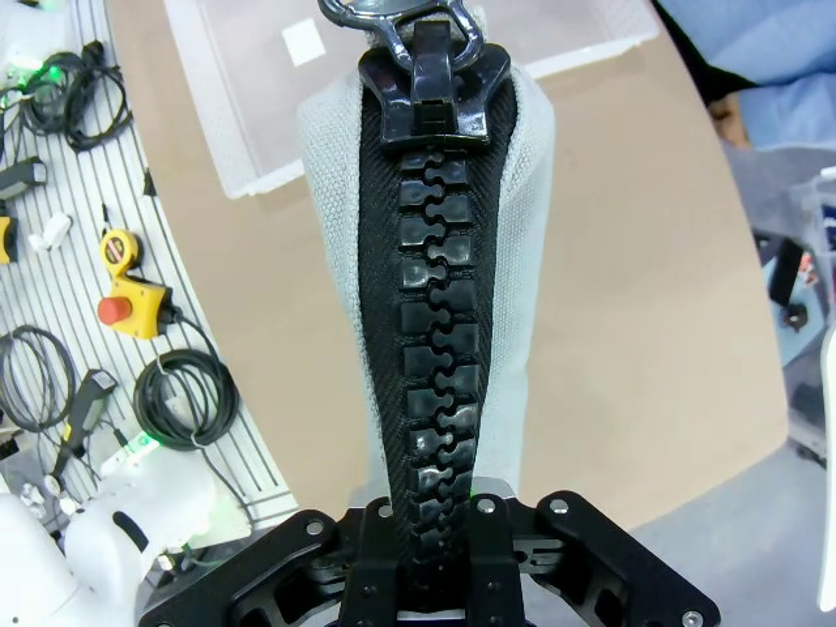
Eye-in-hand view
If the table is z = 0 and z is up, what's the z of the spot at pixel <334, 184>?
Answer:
36.7 cm
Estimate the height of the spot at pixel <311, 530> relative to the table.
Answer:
37.8 cm
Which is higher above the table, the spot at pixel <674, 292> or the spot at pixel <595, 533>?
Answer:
The spot at pixel <595, 533>
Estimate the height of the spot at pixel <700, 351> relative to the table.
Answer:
0.0 cm
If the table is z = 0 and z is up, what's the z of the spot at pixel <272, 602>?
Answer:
39.3 cm
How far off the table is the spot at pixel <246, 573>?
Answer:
39.4 cm
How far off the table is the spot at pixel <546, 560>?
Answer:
37.5 cm
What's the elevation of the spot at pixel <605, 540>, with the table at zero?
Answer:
38.2 cm
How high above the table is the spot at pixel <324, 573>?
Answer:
38.3 cm
